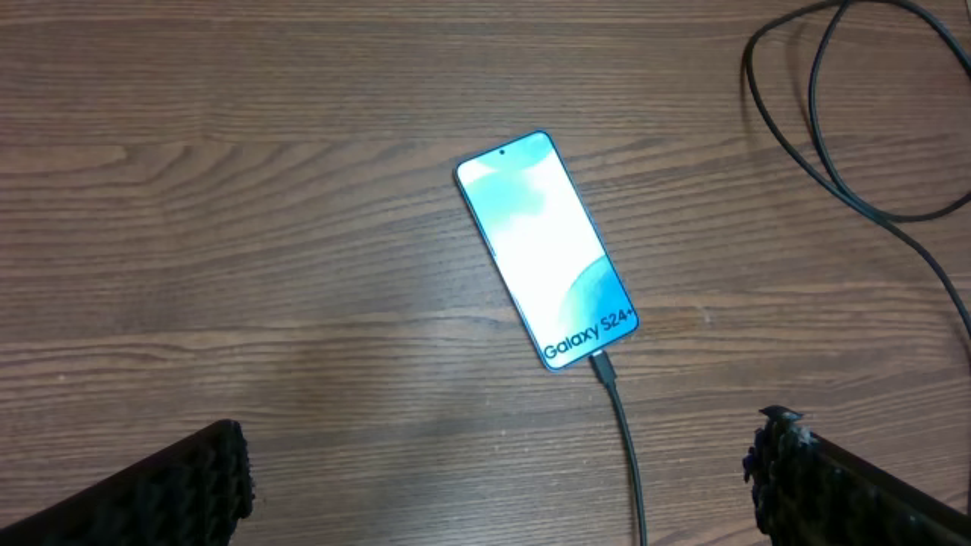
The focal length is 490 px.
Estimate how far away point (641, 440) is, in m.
0.344
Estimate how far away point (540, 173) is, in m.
0.347
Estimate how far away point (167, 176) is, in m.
0.321
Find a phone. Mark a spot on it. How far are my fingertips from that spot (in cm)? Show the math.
Where the fingertips would meet: at (481, 448), depth ≈ 9.5 cm
Phone: at (534, 220), depth ≈ 34.3 cm
Ahead = object depth − fingertip depth = 34.3 − 9.5 = 24.8 cm
Right of the fingertips ≈ 3.4 cm
Down from the fingertips ≈ -7.1 cm
Distance = √(ahead² + right² + down²) = √(24.8² + 3.4² + (-7.1)²) = 26.0 cm
